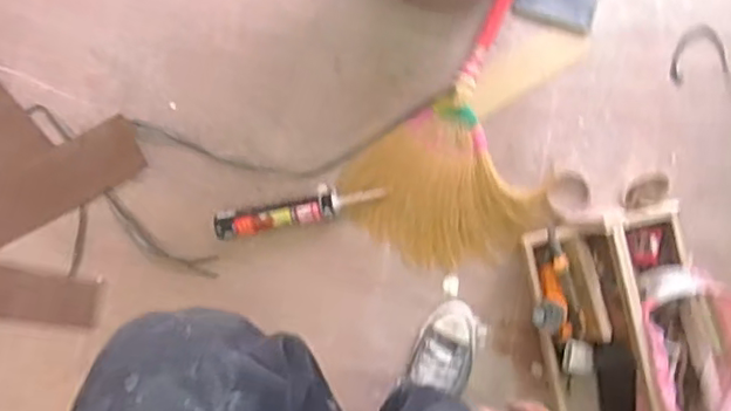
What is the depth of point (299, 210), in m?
1.212
